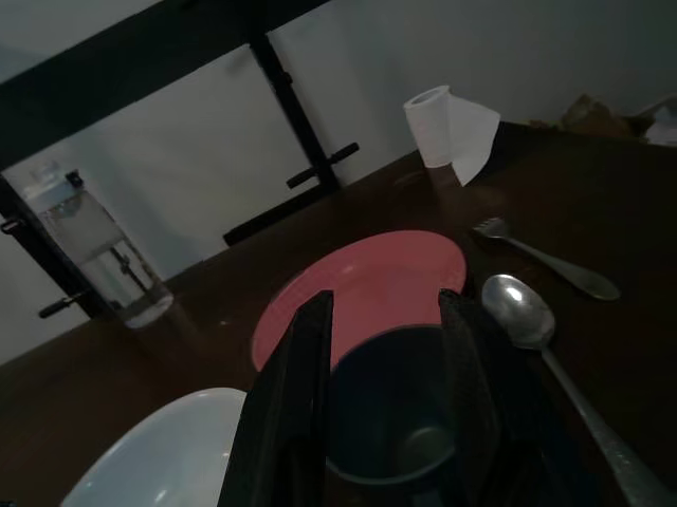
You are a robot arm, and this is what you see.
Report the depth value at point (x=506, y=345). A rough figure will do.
0.08 metres
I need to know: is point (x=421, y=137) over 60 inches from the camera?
No
